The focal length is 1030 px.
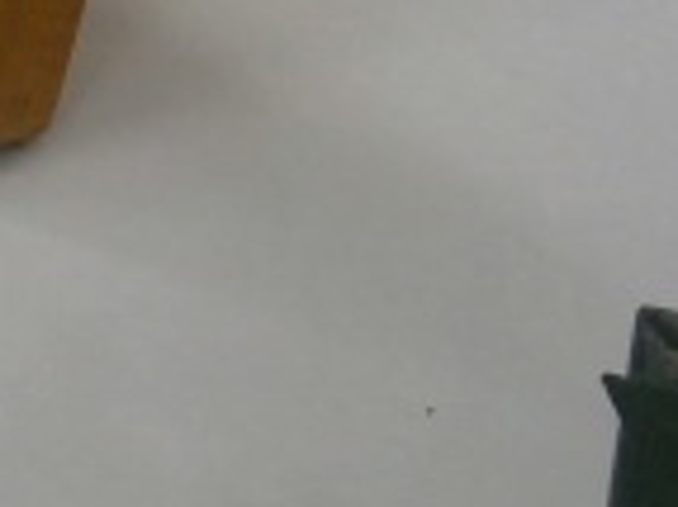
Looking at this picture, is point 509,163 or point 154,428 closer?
point 154,428

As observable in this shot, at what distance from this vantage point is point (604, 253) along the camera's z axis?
0.629 feet

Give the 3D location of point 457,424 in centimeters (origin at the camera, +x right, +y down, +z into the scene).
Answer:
(1.8, 2.7, 16.7)

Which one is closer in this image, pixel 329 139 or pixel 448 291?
pixel 448 291

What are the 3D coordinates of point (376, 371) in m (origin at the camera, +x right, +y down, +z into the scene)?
(0.006, 0.020, 0.172)

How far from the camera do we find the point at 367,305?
0.180 metres

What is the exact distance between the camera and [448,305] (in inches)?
7.15

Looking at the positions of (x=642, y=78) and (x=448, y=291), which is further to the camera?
(x=642, y=78)

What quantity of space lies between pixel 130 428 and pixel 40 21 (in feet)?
0.243

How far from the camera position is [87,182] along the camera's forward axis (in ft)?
0.638

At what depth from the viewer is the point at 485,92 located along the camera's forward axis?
21.8 cm

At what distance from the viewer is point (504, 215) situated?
19.6 cm

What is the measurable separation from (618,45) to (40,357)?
0.452ft

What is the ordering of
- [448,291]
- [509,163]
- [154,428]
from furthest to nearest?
[509,163]
[448,291]
[154,428]

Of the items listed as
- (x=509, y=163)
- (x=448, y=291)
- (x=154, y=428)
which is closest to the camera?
(x=154, y=428)

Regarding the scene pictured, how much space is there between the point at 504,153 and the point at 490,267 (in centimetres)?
2.9

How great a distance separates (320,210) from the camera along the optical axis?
7.64 inches

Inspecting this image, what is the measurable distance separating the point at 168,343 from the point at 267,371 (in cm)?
1.8

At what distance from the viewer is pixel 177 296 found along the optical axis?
17.9cm

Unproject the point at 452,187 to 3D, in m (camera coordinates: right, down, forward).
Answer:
(0.021, -0.012, 0.200)

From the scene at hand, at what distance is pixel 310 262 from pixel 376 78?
5.2cm

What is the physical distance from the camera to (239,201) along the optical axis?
0.636 ft

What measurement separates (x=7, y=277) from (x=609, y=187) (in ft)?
0.369
